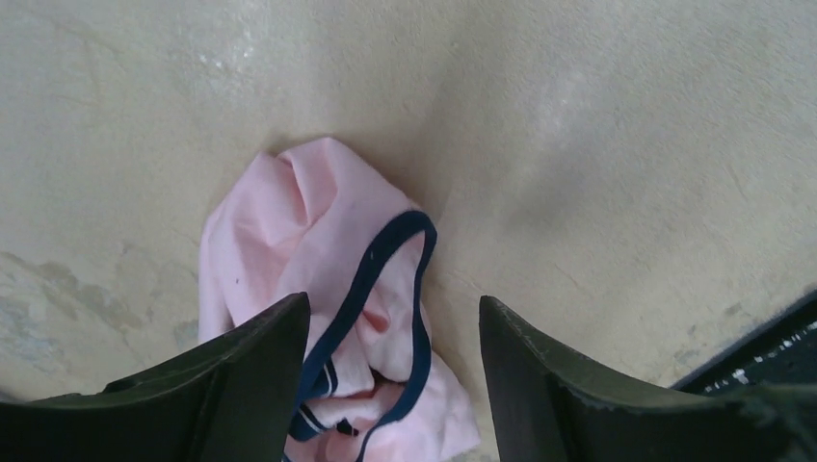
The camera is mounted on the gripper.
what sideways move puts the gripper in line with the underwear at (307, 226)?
left: 3.3 cm
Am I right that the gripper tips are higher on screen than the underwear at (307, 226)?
no
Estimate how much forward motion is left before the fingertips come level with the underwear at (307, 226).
2.7 cm
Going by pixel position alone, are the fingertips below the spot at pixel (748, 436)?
no
